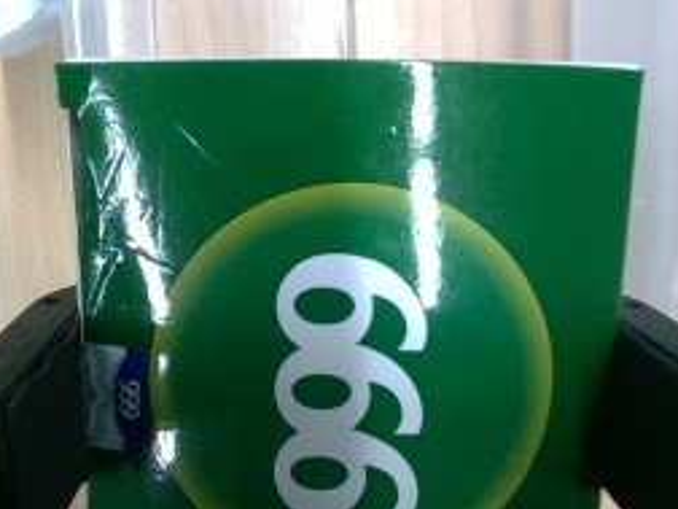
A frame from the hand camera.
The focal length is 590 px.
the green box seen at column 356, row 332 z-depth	7.9 centimetres
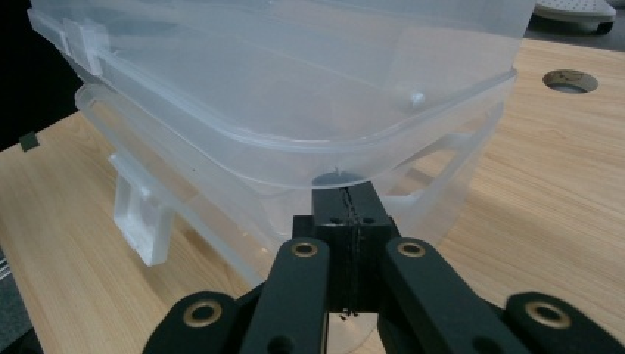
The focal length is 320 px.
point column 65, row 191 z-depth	36.3 centimetres
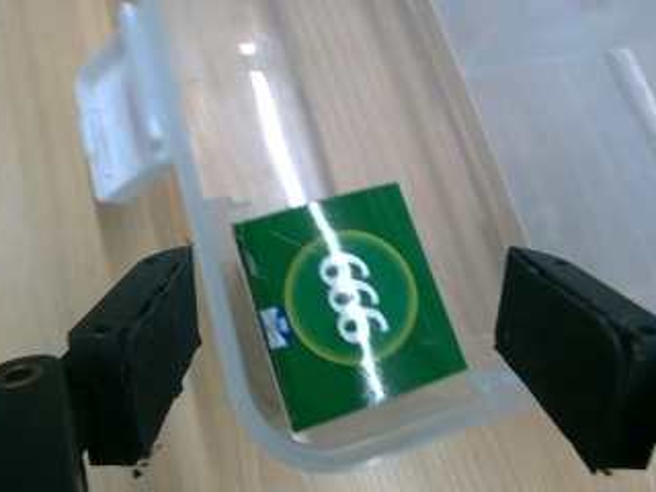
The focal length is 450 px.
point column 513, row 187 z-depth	30.3 centimetres
